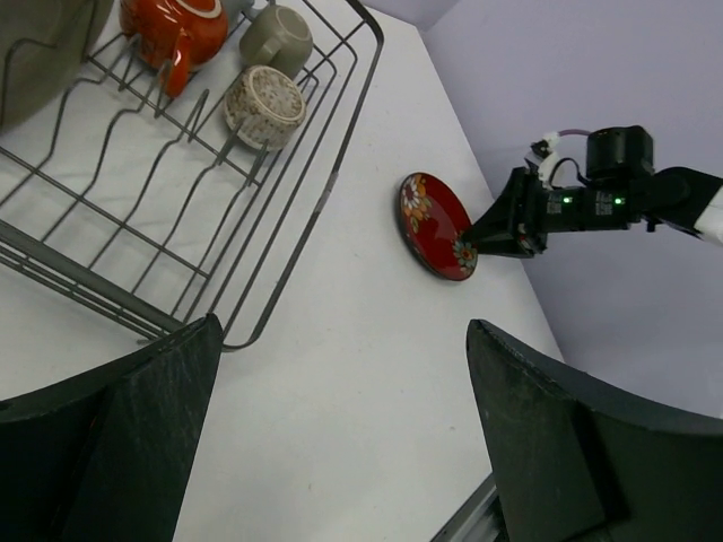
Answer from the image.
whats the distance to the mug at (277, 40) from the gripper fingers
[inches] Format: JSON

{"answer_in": 14.6}

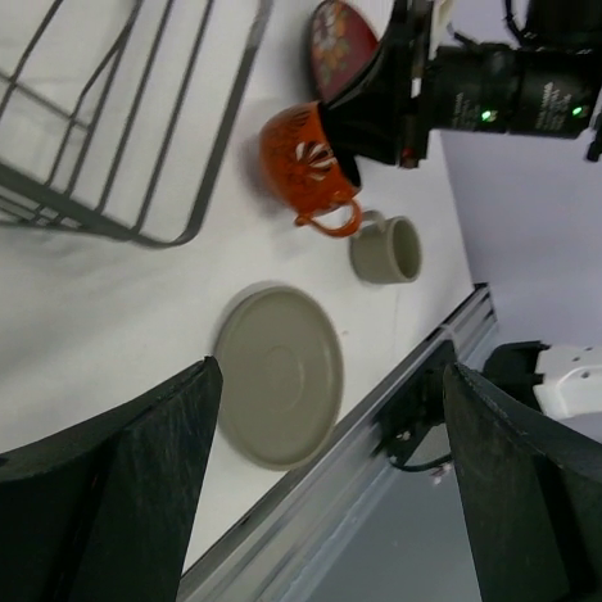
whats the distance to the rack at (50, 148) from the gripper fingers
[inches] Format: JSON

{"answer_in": 9.2}

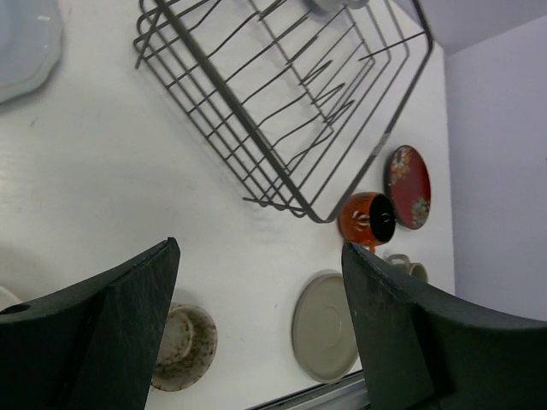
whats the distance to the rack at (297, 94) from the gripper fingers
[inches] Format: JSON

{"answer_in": 14.3}

